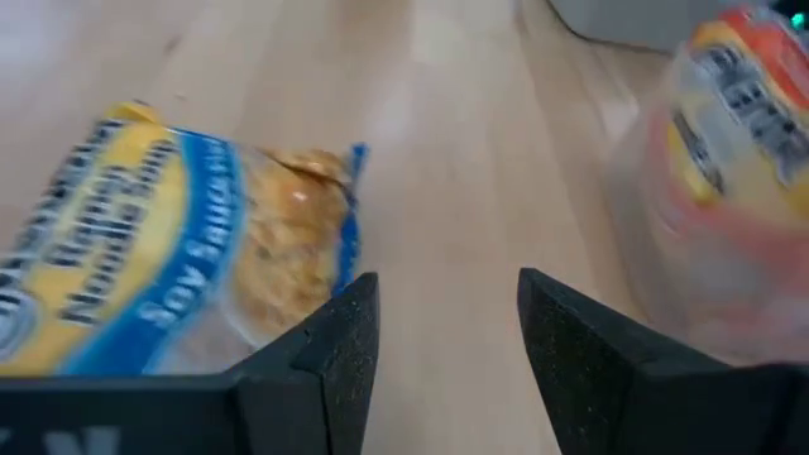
Input: Exercise: find the lateral displacement from the fingertips to the blue-yellow packet at <151, 278>.
1. 8.6 cm right
2. 8.6 cm left
Output: 2
Input: How far does the arm still need to advance before the fingertips are even with the blue-yellow packet at <151, 278>?
Output: 1.3 cm.
